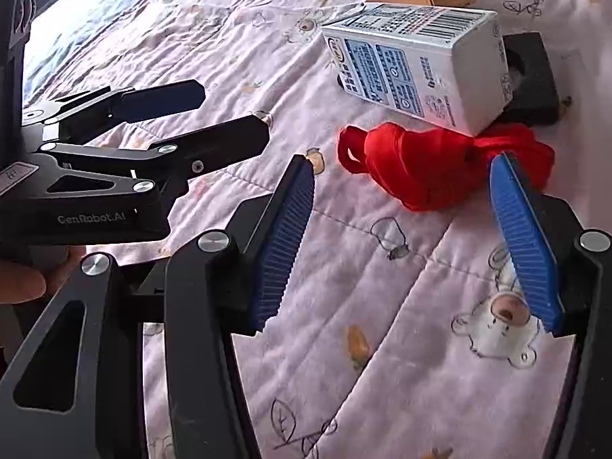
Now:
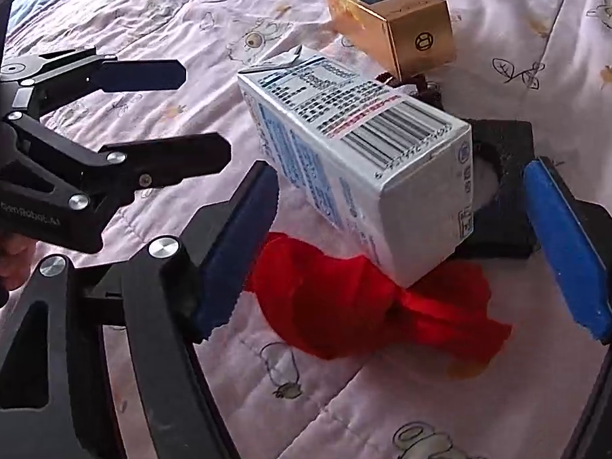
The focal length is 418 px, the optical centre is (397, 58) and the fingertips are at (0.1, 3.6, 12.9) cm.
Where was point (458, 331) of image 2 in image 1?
[519, 154]
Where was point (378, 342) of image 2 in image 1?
[462, 192]
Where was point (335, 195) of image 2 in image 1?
[415, 81]
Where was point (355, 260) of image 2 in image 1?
[434, 131]
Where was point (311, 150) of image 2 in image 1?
[395, 51]
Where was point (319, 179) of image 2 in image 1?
[401, 75]
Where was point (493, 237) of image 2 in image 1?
[528, 105]
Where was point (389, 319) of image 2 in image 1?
[468, 166]
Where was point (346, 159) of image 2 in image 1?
[423, 41]
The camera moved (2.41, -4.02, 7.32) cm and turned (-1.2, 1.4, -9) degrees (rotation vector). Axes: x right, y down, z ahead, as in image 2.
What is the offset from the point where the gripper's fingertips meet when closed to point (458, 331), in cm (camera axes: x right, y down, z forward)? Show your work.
Match in image 1: (519, 154)
Lens distortion: too large to triangulate
Depth ~ 11.3 cm
Right of the camera ~ 2.0 cm
Down from the camera ~ 8.8 cm
Offset = (right, down, depth) - fingertips = (2.0, 8.8, 11.3) - (0.1, 3.6, 12.9) = (1.9, 5.2, -1.6) cm
Would closing now pinch that exact spot? no
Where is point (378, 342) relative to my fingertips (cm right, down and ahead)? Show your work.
Match in image 1: (462, 192)
Lens distortion: too large to triangulate
Depth ~ 11.8 cm
Right of the camera ~ -0.7 cm
Down from the camera ~ 9.6 cm
Offset = (right, down, depth) - fingertips = (-0.7, 9.6, 11.8) - (0.1, 3.6, 12.9) = (-0.8, 6.0, -1.1) cm
Would closing now pinch that exact spot? no
